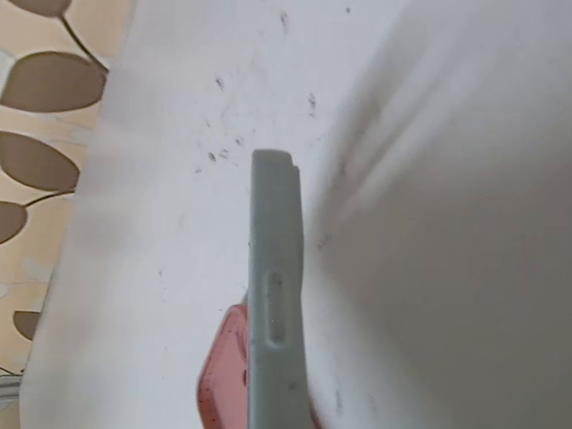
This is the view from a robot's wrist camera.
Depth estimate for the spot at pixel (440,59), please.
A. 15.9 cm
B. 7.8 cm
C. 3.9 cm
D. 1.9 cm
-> A.
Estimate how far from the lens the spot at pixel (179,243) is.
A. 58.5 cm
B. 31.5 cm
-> B.
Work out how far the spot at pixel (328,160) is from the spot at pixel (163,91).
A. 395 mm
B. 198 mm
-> B.
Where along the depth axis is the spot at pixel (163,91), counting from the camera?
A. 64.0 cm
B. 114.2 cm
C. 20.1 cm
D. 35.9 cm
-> D.
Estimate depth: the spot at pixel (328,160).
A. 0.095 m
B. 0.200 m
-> B.
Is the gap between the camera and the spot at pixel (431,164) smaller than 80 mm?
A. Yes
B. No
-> B.
